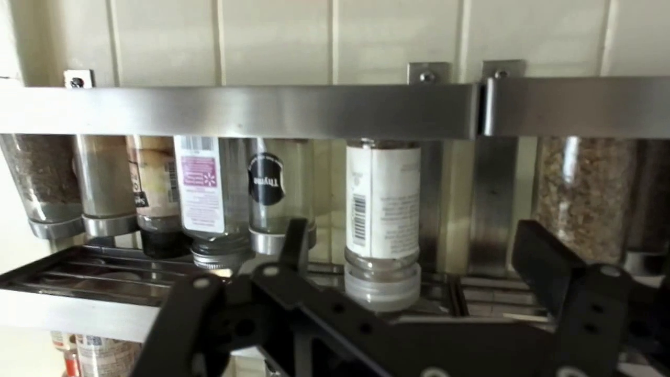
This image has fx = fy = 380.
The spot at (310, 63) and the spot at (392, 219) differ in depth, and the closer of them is the spot at (392, 219).
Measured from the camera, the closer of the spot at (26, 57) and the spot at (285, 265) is the spot at (285, 265).
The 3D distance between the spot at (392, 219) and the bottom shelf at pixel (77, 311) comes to 0.201 m.
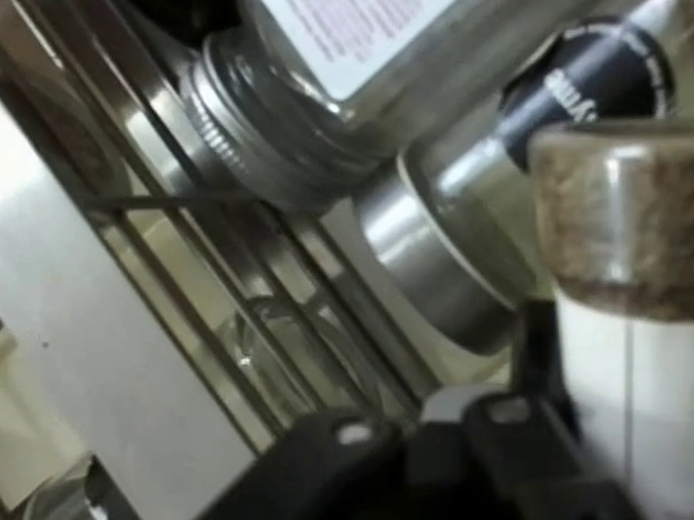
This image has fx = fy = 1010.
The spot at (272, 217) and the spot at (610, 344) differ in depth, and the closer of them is the spot at (610, 344).
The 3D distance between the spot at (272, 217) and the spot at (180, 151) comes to 0.028 m.
